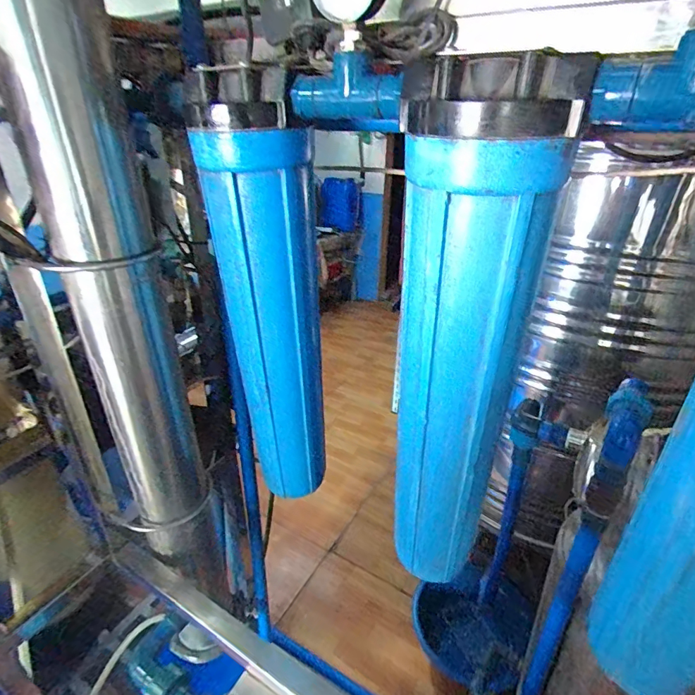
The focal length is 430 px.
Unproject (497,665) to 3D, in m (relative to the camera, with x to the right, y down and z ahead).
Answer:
(0.412, 0.873, 1.184)

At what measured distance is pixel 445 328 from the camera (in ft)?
1.216

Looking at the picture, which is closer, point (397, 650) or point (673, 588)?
point (673, 588)

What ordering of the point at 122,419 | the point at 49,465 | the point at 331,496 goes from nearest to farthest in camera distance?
1. the point at 122,419
2. the point at 49,465
3. the point at 331,496

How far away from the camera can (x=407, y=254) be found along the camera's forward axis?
15.33 inches

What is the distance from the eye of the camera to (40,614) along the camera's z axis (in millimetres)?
622

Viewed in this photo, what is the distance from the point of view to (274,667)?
0.886 metres

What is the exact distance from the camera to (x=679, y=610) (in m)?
0.373

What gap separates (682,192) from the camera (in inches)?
38.37

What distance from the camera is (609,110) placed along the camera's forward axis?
0.911 feet

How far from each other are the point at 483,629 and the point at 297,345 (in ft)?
3.845

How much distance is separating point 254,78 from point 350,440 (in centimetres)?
210.7

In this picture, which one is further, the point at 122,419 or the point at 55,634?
the point at 55,634

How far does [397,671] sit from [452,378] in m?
1.436

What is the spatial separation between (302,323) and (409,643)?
1396 mm

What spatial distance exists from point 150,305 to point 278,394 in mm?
194

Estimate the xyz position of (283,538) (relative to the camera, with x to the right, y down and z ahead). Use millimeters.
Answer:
(-272, 805, 1817)

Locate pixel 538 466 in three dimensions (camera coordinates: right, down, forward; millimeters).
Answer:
(602, 373, 1353)

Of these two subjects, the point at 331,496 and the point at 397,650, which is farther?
the point at 331,496

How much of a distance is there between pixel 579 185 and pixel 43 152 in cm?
107.0

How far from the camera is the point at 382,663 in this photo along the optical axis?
1.425 metres

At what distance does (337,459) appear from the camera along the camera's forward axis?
2169 millimetres

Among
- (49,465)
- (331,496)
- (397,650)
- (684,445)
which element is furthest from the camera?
(331,496)
